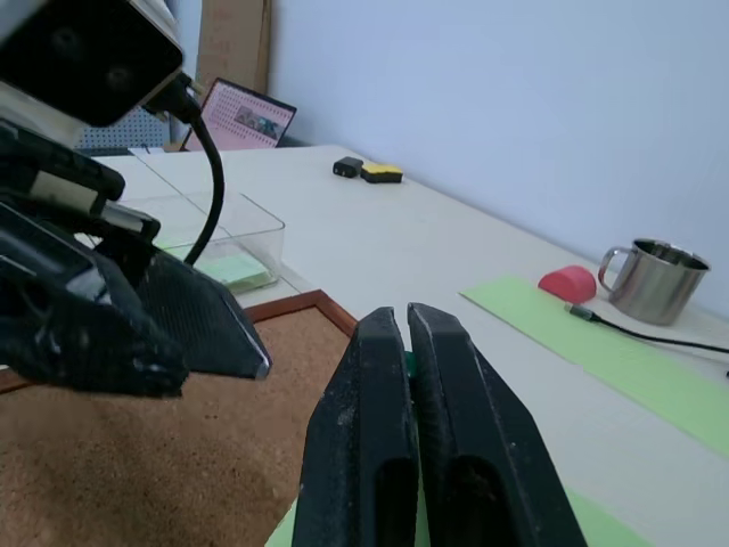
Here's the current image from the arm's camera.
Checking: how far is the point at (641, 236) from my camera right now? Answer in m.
0.586 m.
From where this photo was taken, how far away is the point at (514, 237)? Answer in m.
0.646 m.
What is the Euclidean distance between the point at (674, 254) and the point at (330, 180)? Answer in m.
0.480 m.
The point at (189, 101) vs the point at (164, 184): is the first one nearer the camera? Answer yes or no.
Yes.
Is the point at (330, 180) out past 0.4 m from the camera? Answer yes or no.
Yes.
